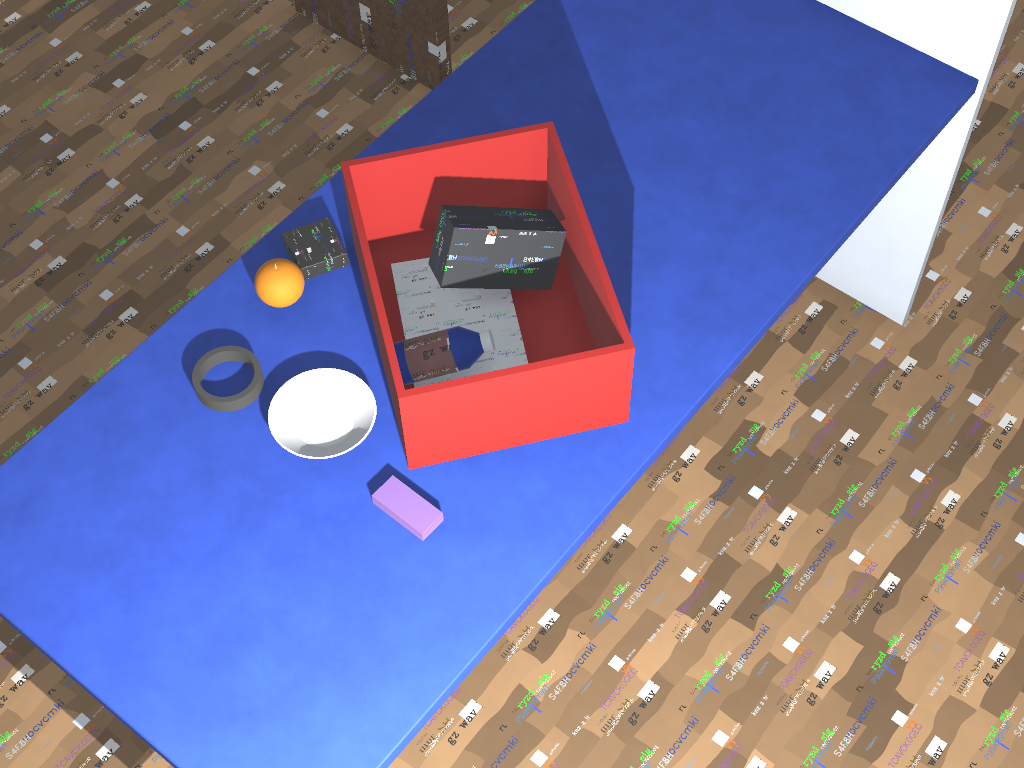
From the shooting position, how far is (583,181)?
2215mm

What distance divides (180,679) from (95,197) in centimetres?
155.9

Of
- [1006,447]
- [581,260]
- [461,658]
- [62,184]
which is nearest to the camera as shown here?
[461,658]

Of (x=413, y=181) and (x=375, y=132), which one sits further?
(x=375, y=132)

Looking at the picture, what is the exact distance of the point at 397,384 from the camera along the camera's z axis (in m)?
1.809

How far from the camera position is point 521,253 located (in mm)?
2020

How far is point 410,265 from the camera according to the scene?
6.918 feet

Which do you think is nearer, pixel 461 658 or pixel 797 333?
pixel 461 658

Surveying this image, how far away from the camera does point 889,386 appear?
109.08 inches

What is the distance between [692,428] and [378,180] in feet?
3.043

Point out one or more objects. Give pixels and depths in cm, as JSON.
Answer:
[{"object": "box", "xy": [496, 247], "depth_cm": 200.1}]

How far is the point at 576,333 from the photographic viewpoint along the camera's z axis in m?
2.054

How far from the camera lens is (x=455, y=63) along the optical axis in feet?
10.731

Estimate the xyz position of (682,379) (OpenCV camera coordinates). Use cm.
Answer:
(23.2, -0.6, 201.1)

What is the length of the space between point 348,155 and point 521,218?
1.180m

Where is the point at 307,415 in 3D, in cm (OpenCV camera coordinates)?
(-27.5, 4.2, 198.4)

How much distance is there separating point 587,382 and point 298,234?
0.526 metres

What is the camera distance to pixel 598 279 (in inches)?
75.45
